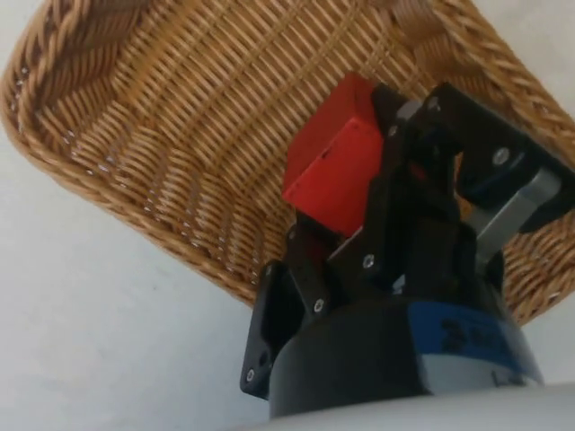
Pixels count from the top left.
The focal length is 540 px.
Prompt: Does the wicker basket @ (135, 108) sit beyond the 9.3 in mark from the camera? Answer in JSON.
Response: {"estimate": true}

Prompt: What's the distance from my viewpoint to the surface at (25, 412) (inches)? Answer in JSON.
Response: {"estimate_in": 18.4}

Prompt: How far apart, point to point, are the wicker basket @ (135, 108) and the surface at (539, 333) (inches)? Answer in JSON.
Response: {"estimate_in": 13.1}

